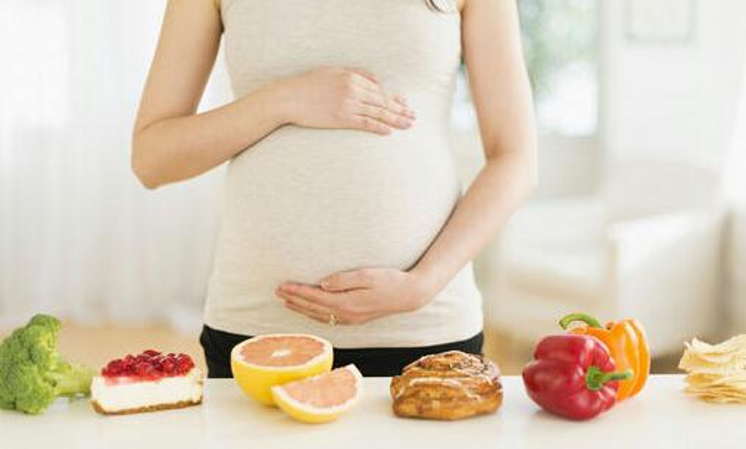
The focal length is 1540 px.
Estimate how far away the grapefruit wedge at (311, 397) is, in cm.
154.7
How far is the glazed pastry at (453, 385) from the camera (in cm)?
154.9
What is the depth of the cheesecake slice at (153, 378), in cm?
158.9
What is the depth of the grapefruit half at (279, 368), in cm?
159.9
